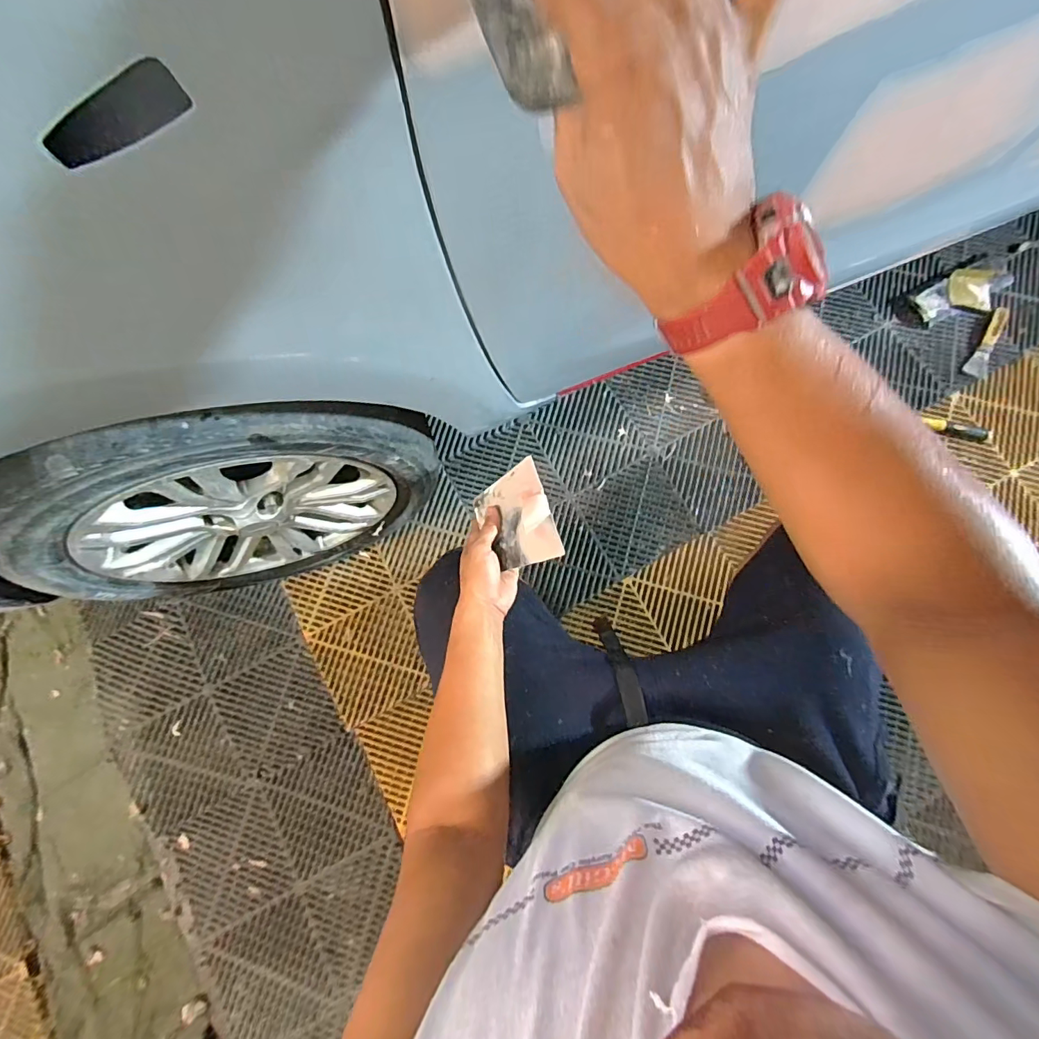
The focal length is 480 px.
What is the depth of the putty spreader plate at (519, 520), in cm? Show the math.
Opposite edges: (522, 459), (559, 558)
Actual size: about 13.6 cm
Size in the image = sqrt((559 - 522)^2 + (558 - 459)^2) = 106 px
Depth = focal length * actual size / size in the image = 480 * 13.6 / 106 = 61.6 cm
